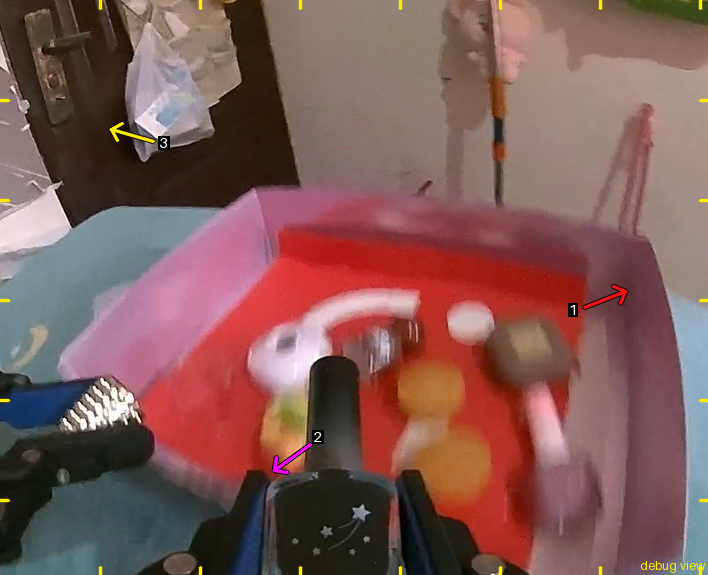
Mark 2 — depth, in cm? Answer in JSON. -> {"answer_cm": 20.9}
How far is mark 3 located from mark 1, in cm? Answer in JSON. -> {"answer_cm": 92.5}
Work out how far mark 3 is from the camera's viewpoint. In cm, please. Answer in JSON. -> {"answer_cm": 78.4}
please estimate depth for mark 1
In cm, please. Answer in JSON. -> {"answer_cm": 26.5}
